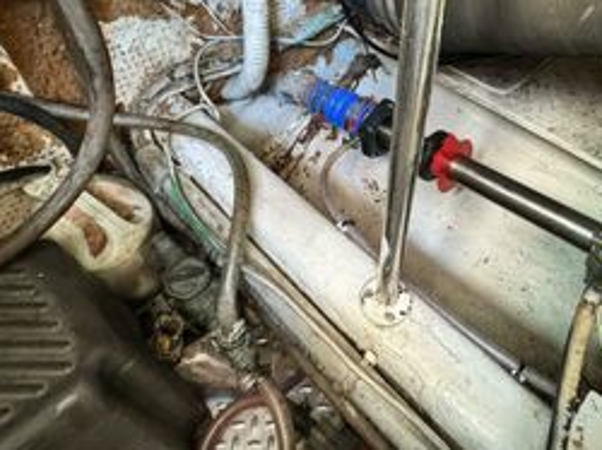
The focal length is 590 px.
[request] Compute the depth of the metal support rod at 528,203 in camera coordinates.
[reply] About 815 millimeters from the camera.
